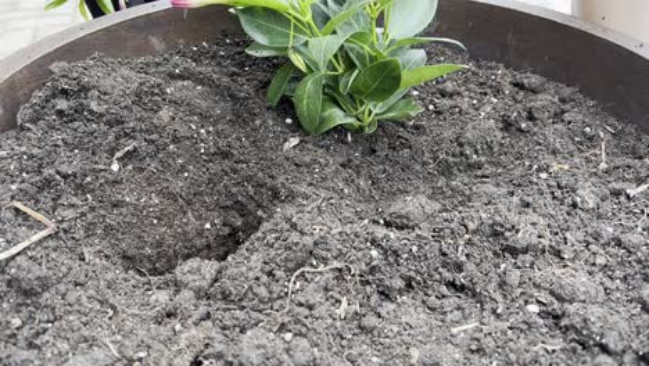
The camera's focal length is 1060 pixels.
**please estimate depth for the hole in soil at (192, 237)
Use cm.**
81.0cm

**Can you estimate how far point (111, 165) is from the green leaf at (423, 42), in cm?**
25.6cm

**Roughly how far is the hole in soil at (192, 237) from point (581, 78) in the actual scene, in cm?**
34.4cm

